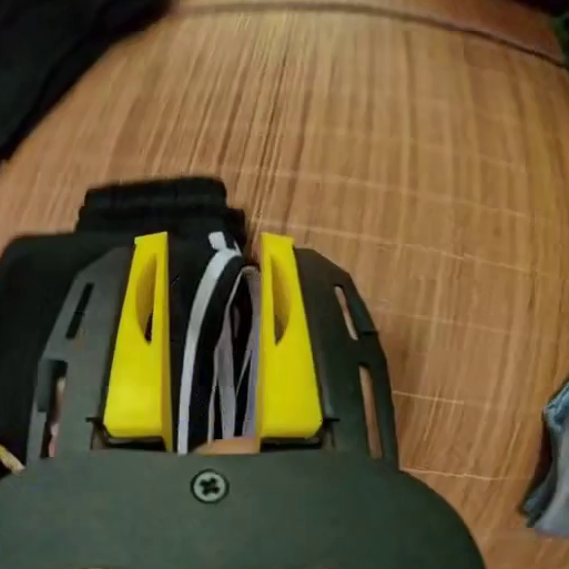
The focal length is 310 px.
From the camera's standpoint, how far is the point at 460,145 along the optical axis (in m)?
0.27

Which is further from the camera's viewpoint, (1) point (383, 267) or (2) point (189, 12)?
(2) point (189, 12)

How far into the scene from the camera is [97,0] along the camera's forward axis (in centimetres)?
28.5

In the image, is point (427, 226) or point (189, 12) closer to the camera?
point (427, 226)

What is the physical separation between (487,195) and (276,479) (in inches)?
12.42

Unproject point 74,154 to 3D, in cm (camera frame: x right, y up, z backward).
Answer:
(-28.6, 17.9, -33.6)

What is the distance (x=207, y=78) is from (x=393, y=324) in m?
0.35

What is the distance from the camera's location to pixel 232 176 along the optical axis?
0.979 feet

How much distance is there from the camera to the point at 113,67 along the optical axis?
352 millimetres

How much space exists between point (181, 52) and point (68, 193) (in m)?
0.25

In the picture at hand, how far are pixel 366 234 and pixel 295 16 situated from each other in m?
0.31

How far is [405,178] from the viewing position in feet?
0.91

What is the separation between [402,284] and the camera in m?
0.26

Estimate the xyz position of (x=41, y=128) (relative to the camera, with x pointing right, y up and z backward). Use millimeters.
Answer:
(-391, 256, -359)

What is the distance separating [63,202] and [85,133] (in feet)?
0.35

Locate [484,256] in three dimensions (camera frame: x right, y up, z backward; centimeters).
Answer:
(18.5, 2.1, -25.8)

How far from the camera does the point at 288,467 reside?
52mm

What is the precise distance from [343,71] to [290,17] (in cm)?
12.7

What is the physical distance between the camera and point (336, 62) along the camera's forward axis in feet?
0.98

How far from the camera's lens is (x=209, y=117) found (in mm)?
313
